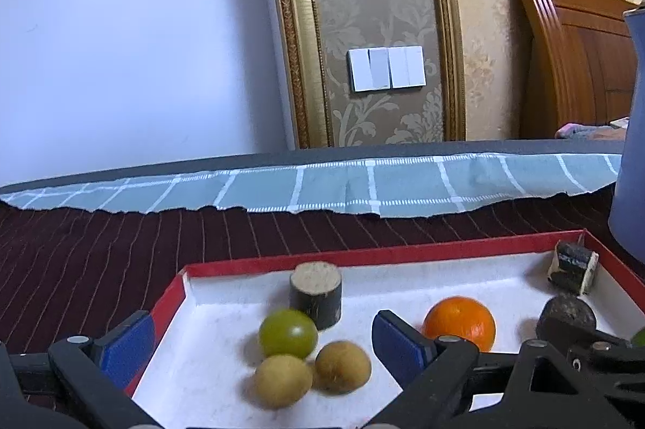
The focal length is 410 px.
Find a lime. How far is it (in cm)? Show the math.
Location: (287, 331)
Edge pixels: (259, 331), (317, 335)
Apparent size = √((317 − 259)² + (335 − 331)²) = 58 px
Actual size ≈ 3.3 cm
Depth = focal length × actual size ÷ apparent size = 410 × 3.3 ÷ 58 = 23.3 cm
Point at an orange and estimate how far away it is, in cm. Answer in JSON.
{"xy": [463, 317], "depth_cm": 19.5}
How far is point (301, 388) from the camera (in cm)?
19.6
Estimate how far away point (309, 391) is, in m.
0.21
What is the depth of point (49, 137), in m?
0.84
